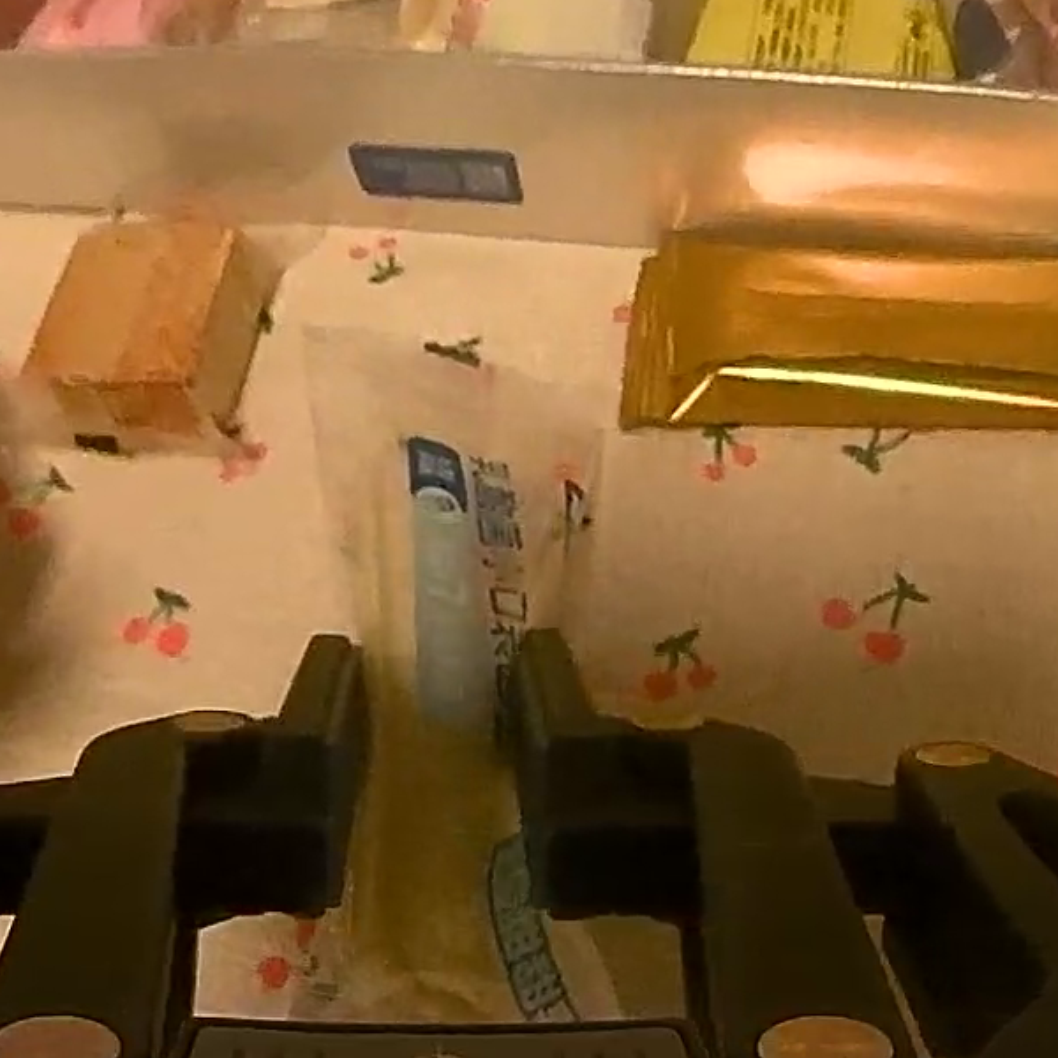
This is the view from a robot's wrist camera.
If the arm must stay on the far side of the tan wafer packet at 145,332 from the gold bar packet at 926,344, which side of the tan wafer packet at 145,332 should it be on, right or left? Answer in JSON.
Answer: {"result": "left"}
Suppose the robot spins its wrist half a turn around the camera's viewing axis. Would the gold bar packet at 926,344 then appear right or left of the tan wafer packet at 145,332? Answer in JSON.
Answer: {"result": "left"}
